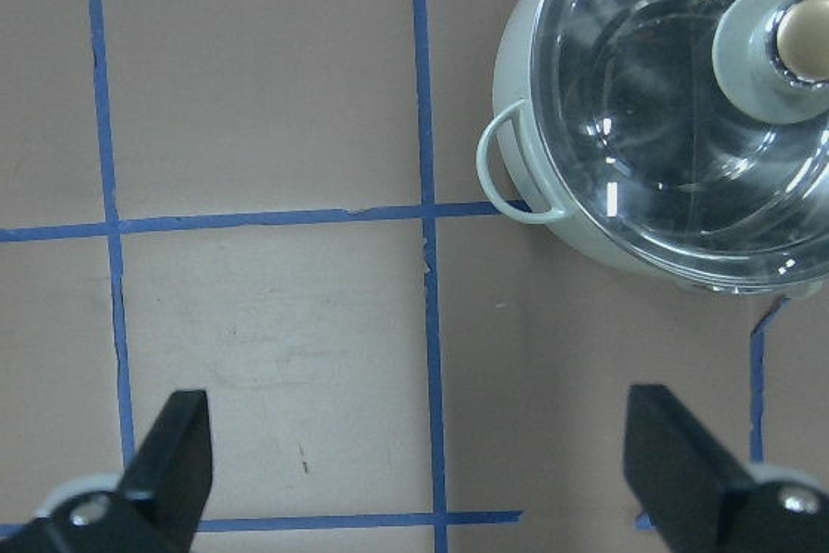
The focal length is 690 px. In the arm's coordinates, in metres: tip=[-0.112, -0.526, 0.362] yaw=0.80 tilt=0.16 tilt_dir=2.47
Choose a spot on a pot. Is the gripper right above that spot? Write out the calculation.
Pot: at (681, 108)
Going straight down, the gripper lands at: (401, 268)
Offset right in the image ≈ 0.178 m
Offset up in the image ≈ 0.108 m
Image right, in the arm's axes = (cos(yaw), sin(yaw)) = (cos(0.80), sin(0.80)) = (0.697, 0.717)
Image up, in the arm's axes = (-sin(yaw), cos(yaw)) = (-0.717, 0.697)
Move = offset right × image right + offset up × image up = 0.178 × (0.697, 0.717) + 0.108 × (-0.717, 0.697) = (0.047, 0.203) m
Goal = tip + move = (-0.112, -0.526) + (0.047, 0.203) = (-0.065, -0.323) m
Length of the move = √(0.047² + 0.203²) = 0.208 m
Lined up (within 0.02 m)? 0.208 ≥ 0.02, so no
